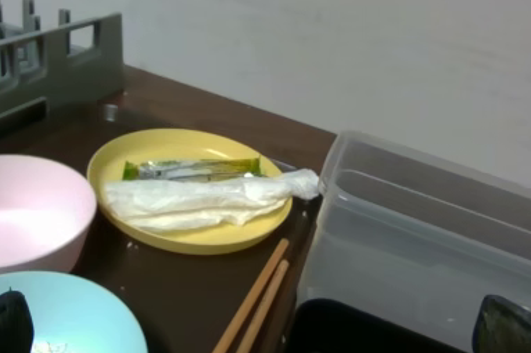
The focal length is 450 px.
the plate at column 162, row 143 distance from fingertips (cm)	40.5
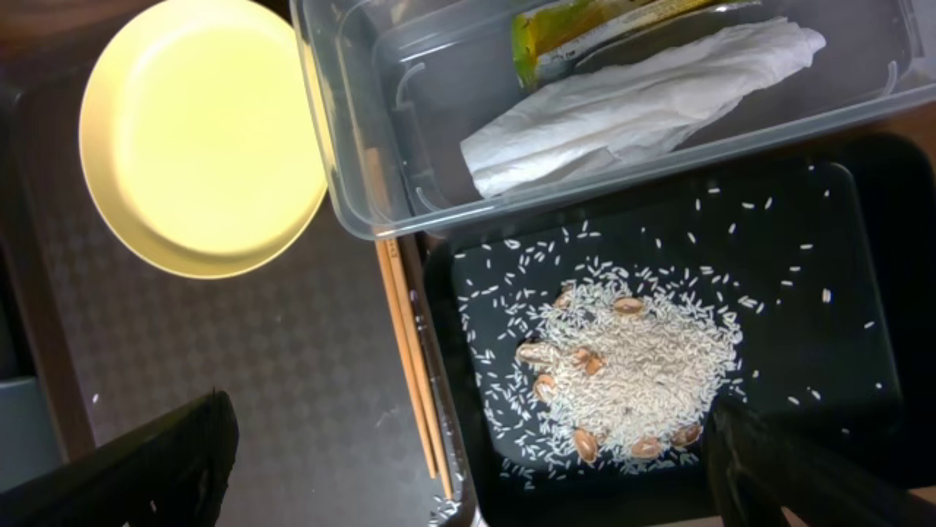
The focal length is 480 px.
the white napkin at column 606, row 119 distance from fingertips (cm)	22.2
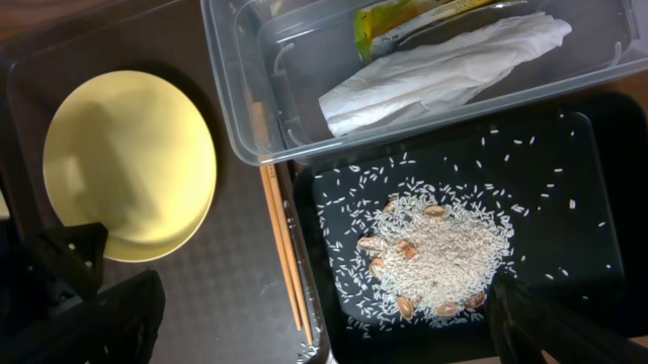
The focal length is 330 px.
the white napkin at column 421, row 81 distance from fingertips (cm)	22.3
